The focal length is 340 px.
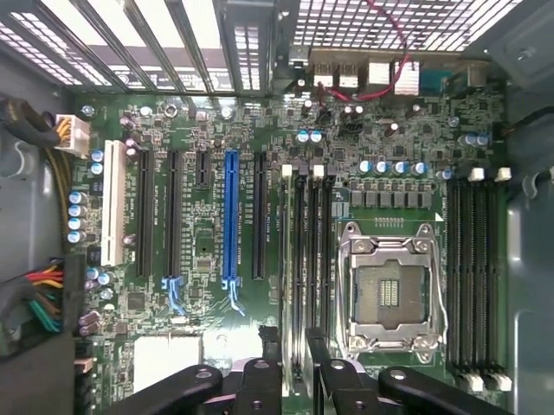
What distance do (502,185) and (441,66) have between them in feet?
0.329

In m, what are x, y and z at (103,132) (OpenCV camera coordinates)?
(-0.129, -0.059, 0.252)

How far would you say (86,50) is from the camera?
192 millimetres

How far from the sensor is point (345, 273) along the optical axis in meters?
0.253

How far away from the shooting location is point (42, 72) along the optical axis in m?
0.218

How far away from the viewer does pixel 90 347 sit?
24.4 cm

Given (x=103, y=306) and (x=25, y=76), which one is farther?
(x=103, y=306)

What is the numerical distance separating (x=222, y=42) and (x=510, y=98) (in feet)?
0.729

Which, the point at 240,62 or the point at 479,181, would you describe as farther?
the point at 479,181

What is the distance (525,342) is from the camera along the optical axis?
0.802 feet

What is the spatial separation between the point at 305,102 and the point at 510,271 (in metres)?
0.202

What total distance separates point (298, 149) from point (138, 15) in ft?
0.444

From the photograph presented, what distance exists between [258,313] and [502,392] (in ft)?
0.648

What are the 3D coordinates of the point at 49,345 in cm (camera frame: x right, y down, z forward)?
(-13.4, 7.9, 19.9)

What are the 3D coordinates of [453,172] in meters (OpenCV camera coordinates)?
(0.136, -0.030, 0.260)

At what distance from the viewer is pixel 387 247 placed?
25.1 cm

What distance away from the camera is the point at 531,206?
0.244 meters

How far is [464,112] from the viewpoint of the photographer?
26.4 centimetres

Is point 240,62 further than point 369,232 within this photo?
No

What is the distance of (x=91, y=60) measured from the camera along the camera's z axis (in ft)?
0.669

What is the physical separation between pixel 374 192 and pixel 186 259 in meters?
0.148
